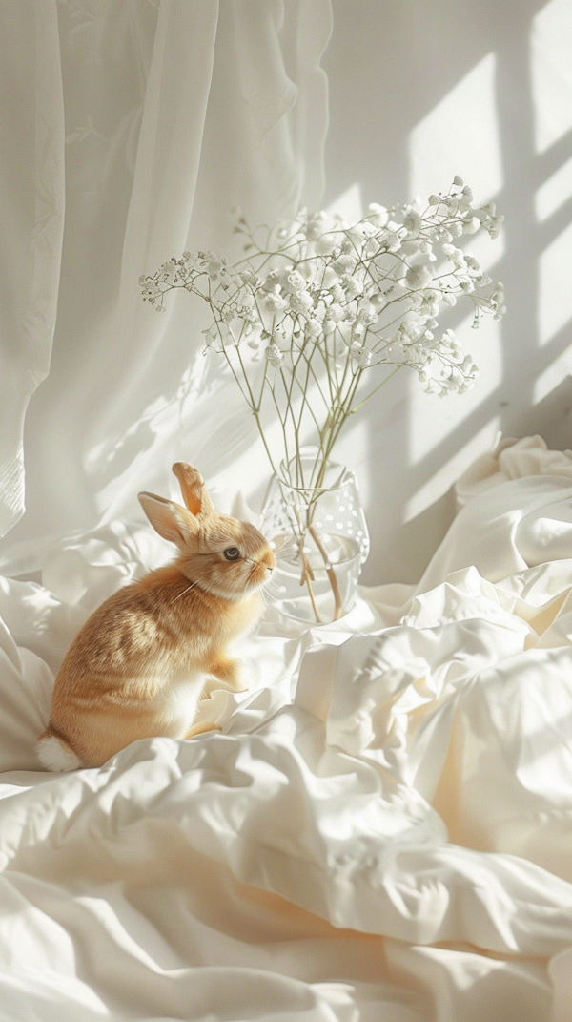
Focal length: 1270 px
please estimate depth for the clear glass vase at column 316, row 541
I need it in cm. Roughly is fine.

104 cm

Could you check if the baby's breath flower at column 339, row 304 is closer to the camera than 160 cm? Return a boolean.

true

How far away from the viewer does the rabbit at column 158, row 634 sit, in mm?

928 mm

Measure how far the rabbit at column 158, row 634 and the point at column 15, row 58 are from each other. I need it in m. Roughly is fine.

0.45 m

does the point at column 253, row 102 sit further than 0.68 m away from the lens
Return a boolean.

true

